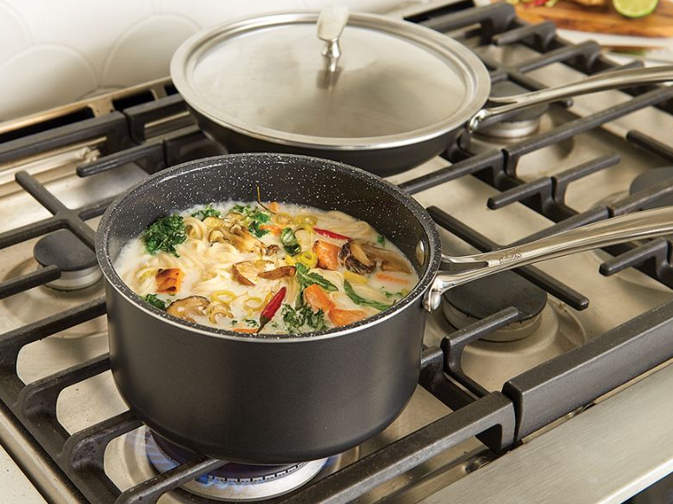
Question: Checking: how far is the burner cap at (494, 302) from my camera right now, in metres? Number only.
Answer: 0.962

